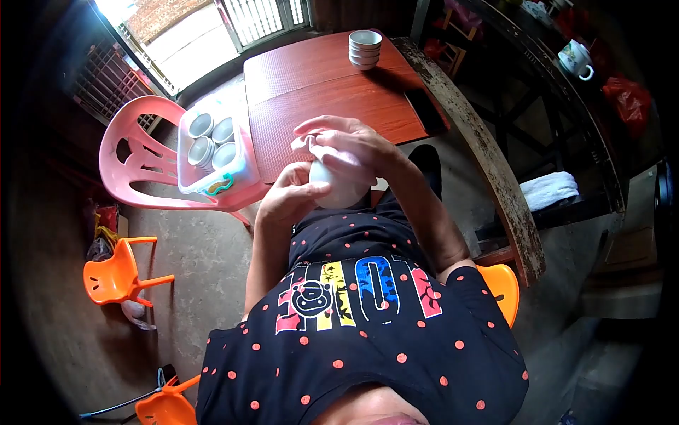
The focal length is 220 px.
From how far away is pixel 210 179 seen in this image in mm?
512

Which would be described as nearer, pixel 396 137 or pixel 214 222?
pixel 396 137

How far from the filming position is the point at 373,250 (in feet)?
1.164

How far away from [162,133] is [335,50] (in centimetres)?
145.4

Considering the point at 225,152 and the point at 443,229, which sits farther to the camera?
the point at 225,152

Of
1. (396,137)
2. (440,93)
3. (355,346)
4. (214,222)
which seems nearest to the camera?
(355,346)

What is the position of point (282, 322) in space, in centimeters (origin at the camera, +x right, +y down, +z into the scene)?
(-6.5, 12.6, 21.8)

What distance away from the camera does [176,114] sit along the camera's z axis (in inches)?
22.15

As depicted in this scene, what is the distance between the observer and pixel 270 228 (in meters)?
0.316

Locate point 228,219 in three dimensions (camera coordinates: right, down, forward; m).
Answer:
(-0.628, 0.045, 1.121)

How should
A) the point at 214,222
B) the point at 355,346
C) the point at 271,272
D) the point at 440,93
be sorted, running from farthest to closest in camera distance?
the point at 214,222 → the point at 440,93 → the point at 271,272 → the point at 355,346

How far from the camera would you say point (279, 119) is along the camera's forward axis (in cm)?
59.4

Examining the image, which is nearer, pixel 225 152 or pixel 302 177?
pixel 302 177

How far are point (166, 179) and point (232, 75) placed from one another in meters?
1.388

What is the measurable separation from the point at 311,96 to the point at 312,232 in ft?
1.401

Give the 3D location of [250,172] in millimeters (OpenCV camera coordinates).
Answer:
(-270, -117, 610)

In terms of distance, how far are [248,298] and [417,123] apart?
62.0cm

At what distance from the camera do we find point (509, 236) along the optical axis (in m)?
0.548

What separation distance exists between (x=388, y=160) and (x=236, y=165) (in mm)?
422

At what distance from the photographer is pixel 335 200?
31.5 centimetres

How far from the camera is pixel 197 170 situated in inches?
26.70

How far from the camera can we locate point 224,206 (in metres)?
0.689

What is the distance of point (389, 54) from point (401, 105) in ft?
0.827
